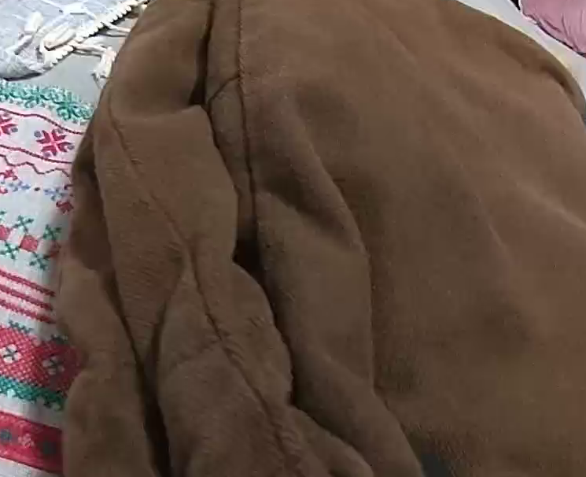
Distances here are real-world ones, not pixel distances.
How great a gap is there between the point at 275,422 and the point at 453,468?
5.3 centimetres

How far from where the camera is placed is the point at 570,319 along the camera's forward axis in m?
0.137

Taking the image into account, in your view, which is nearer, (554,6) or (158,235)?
(158,235)

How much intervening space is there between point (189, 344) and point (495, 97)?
150mm

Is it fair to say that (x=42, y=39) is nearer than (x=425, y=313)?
No

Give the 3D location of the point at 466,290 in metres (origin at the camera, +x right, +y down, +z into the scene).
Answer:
(0.047, 0.013, 0.124)

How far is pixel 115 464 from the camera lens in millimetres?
78

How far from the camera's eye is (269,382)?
83 mm

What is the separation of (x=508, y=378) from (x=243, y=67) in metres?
0.110

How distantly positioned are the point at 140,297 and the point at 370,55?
103mm

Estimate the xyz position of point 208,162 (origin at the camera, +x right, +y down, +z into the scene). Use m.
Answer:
(-0.020, -0.018, 0.112)

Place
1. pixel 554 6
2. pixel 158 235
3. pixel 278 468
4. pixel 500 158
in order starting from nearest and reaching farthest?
pixel 278 468, pixel 158 235, pixel 500 158, pixel 554 6

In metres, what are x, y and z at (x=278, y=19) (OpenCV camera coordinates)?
(-0.003, -0.067, 0.137)

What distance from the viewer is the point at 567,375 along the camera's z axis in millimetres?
127

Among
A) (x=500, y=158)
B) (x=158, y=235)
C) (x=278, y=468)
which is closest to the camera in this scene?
(x=278, y=468)

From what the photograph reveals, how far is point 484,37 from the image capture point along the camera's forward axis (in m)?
0.192

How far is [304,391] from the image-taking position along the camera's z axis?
0.283ft

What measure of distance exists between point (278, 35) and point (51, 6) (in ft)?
0.585

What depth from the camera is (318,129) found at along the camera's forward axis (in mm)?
121

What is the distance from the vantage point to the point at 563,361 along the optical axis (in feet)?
0.423

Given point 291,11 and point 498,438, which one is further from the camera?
point 291,11

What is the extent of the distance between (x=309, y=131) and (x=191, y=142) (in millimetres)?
29

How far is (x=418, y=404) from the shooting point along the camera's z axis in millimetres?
108
